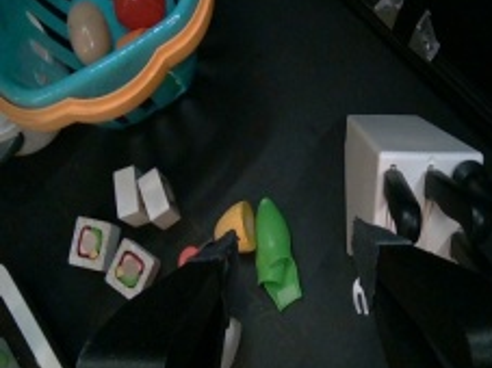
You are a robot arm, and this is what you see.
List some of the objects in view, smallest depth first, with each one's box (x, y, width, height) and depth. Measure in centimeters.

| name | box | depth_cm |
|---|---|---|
| white toy block | [345, 115, 138, 143] | 25.2 |
| white toy block | [137, 169, 43, 60] | 33.2 |
| white toy block | [113, 165, 37, 62] | 33.6 |
| white toy block | [106, 238, 54, 61] | 34.1 |
| white toy block | [69, 216, 52, 57] | 34.8 |
| beige toy egg | [67, 0, 46, 65] | 37.0 |

